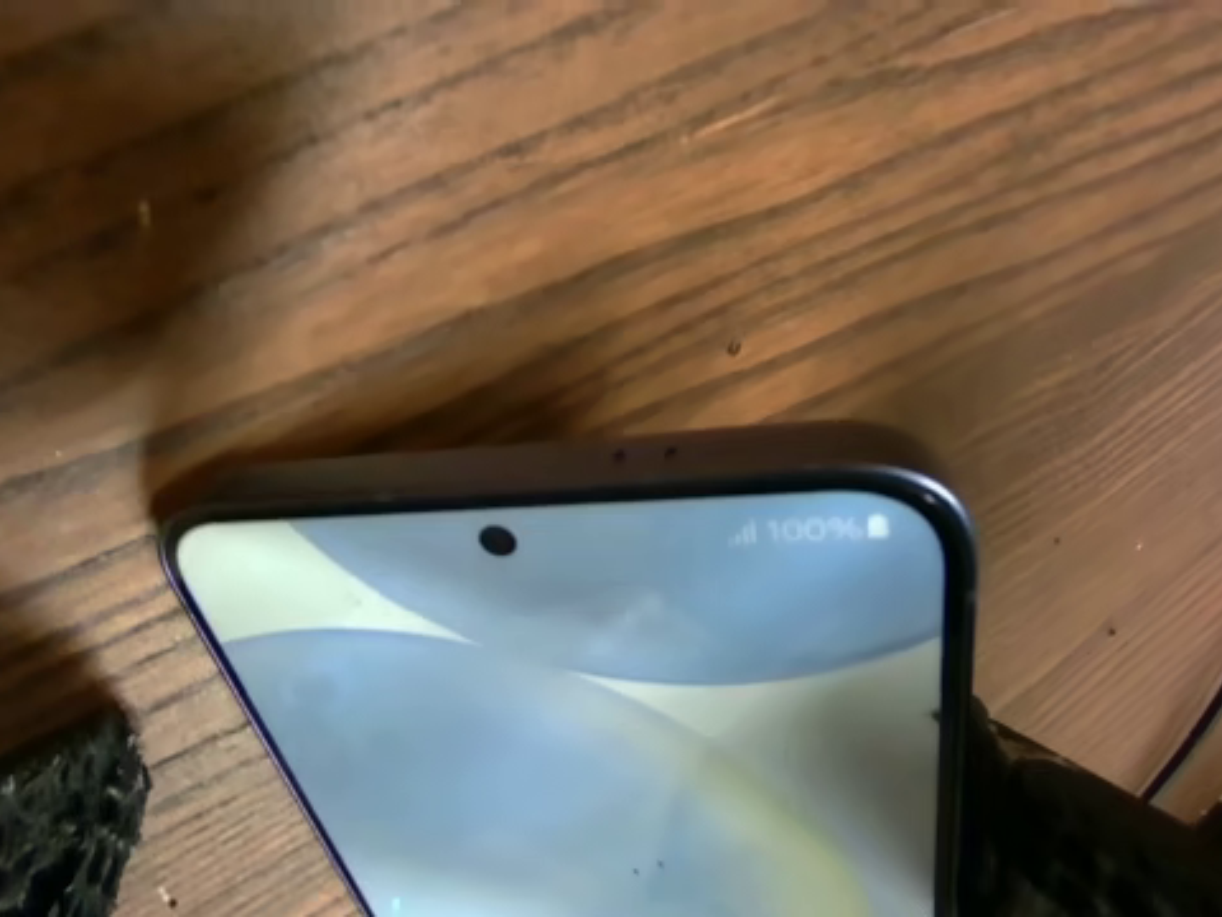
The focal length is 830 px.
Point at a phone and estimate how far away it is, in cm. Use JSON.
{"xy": [594, 689], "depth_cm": 7.8}
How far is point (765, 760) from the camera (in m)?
0.079
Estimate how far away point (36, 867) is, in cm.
7.9
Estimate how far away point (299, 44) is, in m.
0.075
